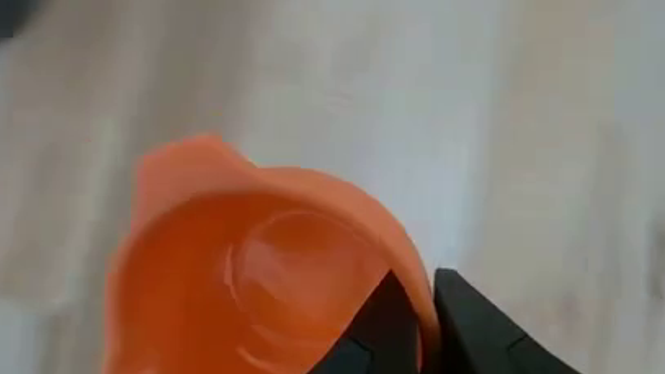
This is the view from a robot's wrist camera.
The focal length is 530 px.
3D dist point (533, 221) to point (549, 178) ... 0.02m
point (97, 106) / point (97, 165) distance ... 0.02m
measured distance point (95, 361) to point (433, 66) ... 0.16m
point (95, 361) depth value ... 0.18m
depth of point (549, 178) ... 0.20m
point (423, 154) depth estimate ... 0.20m
distance from camera to point (533, 221) ... 0.20m
